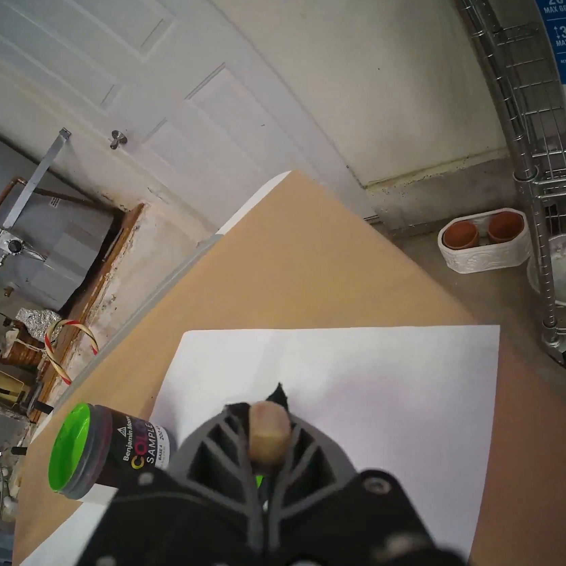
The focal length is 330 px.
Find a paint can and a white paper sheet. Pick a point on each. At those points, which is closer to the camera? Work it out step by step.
Paint can: at (102, 448), depth ≈ 21.6 cm
White paper sheet: at (403, 397), depth ≈ 16.4 cm
Compare the depths: 16.4 < 21.6
Answer: white paper sheet
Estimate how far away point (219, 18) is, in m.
0.74
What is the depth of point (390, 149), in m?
0.94
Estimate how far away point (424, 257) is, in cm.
108.1
